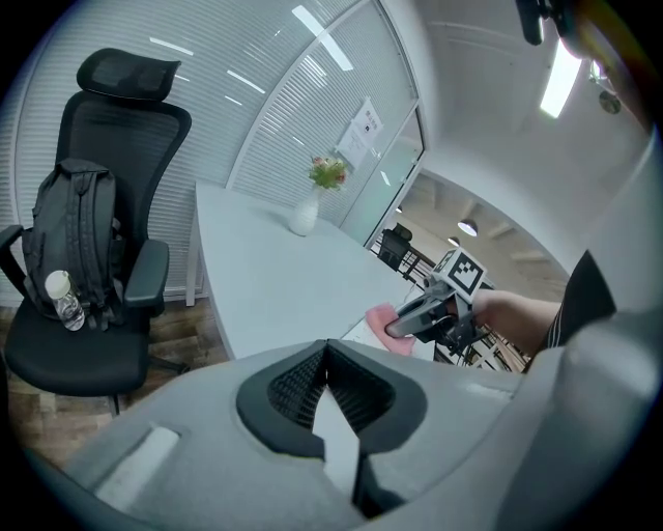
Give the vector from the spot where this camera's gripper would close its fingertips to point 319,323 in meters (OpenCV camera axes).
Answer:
(-0.026, 0.046, 0.139)

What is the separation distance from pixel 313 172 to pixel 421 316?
53.5cm

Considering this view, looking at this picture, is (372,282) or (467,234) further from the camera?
(467,234)

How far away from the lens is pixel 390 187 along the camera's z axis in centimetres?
189.9

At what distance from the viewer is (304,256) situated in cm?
44.9

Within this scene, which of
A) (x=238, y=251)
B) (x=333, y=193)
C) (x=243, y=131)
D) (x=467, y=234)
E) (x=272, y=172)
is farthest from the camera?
(x=467, y=234)

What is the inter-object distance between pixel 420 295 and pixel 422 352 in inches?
21.78

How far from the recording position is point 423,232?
3895 mm

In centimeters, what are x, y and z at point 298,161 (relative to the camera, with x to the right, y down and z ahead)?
(-19.3, -62.5, 84.8)

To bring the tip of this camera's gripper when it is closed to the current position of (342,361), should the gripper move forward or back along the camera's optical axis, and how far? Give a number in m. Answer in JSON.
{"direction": "back", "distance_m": 0.024}

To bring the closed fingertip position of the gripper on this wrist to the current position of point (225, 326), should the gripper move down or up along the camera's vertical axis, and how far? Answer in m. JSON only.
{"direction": "down", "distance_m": 0.022}

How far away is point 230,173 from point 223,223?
1.558ft

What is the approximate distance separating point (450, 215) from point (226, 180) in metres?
4.395

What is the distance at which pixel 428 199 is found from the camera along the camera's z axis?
3.453 metres

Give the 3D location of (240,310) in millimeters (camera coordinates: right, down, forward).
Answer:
(-121, 64, 189)

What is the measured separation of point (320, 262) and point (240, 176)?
65.2 cm

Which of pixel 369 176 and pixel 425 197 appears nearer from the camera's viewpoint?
pixel 369 176

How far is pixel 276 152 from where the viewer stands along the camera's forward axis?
28.59 inches

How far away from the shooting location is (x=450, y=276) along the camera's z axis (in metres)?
0.208

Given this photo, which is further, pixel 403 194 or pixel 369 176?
pixel 403 194

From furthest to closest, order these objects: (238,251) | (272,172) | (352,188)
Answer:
(352,188) > (272,172) > (238,251)

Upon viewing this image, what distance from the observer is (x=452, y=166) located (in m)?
1.786

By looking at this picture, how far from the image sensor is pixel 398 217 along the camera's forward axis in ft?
13.869

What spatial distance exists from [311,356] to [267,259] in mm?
286

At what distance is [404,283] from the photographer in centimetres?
82.8

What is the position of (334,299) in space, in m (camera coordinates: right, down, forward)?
(0.008, 0.078, 0.333)

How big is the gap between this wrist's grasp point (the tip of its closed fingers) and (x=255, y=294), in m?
0.174
